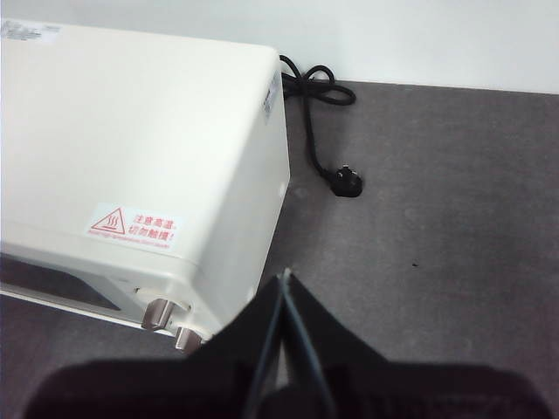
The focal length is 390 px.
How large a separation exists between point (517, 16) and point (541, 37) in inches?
1.80

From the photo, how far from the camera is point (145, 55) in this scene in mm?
312

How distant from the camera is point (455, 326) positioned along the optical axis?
389 millimetres

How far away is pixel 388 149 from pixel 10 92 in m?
0.402

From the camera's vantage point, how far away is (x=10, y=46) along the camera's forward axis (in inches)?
13.00

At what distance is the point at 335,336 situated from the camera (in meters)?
0.089

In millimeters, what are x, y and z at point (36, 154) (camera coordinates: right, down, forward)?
(-167, -36, 264)

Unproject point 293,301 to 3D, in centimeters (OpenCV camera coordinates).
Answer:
(0.2, 2.6, 10.8)

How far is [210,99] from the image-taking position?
0.931ft

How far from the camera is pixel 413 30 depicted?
505 millimetres

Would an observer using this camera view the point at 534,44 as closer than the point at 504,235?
No

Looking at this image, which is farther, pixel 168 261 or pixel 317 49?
pixel 317 49

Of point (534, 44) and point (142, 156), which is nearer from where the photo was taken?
point (142, 156)

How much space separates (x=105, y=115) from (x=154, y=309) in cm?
14.0

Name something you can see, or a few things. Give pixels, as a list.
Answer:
- power cord [308, 119]

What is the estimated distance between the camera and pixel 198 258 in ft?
0.737

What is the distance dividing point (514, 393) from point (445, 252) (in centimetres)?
40.4

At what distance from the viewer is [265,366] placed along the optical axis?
91 mm
